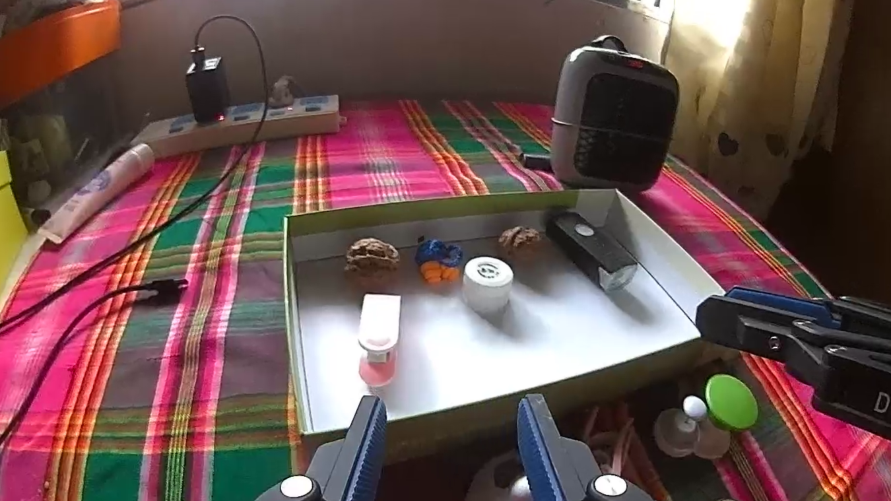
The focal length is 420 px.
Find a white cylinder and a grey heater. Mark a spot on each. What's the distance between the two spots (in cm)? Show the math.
White cylinder: at (487, 283), depth ~ 22.2 cm
Grey heater: at (617, 112), depth ~ 31.2 cm
Offset in the image plane ~ 19.7 cm
Depth offset = 31.2 - 22.2 = 9.0 cm
Distance = sqrt(offset in the image plane**2 + depth offset**2) = sqrt(19.7**2 + 9.0**2) = 21.7 cm
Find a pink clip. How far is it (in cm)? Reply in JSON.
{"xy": [379, 341], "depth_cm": 17.4}
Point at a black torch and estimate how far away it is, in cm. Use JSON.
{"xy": [593, 250], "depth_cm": 25.2}
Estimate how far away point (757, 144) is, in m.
0.650
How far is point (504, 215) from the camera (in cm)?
27.7
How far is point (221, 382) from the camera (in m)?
0.179
